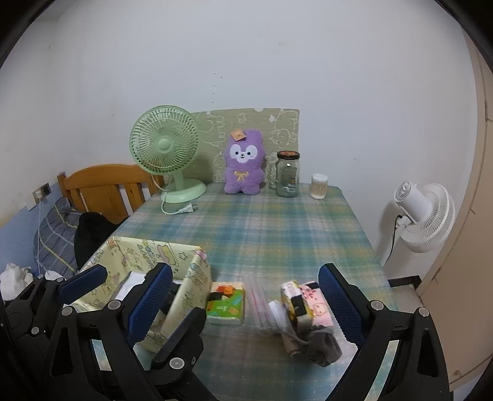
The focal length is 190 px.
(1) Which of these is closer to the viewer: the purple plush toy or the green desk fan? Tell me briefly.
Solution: the green desk fan
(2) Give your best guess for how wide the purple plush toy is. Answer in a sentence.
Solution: I'd put it at 11.9 cm.
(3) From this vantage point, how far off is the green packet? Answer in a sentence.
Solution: That's 27.5 cm.
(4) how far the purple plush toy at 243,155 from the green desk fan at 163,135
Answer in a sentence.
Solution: My estimate is 25.8 cm.
